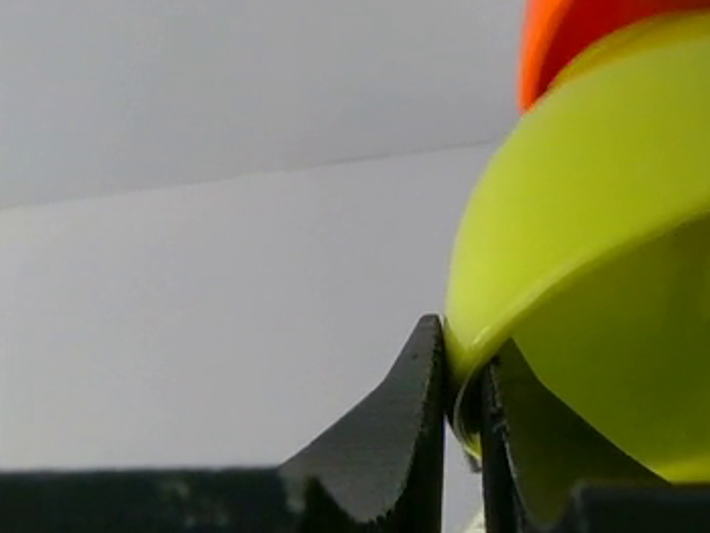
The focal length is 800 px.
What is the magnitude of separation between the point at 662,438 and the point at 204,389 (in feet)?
2.174

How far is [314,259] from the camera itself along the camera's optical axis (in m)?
0.821

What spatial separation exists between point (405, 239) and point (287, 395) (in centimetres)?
19.1

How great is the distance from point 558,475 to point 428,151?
76.7 cm

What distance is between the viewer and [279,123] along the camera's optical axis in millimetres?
747

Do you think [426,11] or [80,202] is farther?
[80,202]

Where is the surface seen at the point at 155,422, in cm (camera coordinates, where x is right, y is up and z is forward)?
(-18.5, -14.6, 79.9)

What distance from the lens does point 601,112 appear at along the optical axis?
114 millimetres

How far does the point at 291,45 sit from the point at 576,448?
58.2 cm

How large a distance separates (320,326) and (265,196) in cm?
15.0

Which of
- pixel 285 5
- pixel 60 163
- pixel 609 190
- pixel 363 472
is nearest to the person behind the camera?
pixel 363 472

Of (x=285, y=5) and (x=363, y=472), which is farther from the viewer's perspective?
(x=285, y=5)

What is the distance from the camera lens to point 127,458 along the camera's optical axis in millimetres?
795

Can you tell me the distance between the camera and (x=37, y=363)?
0.827 metres

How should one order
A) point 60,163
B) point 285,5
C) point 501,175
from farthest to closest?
point 60,163, point 285,5, point 501,175

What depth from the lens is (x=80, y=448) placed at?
803mm

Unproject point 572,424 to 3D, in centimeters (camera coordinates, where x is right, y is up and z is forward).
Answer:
(2.6, -1.9, 9.4)

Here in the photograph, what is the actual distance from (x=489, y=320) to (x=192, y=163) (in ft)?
2.375

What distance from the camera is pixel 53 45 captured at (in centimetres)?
60.5

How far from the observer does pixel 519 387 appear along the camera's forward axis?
0.107 m

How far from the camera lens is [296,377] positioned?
31.18 inches

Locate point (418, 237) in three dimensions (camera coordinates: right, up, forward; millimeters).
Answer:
(65, 30, 813)

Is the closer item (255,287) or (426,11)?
(426,11)
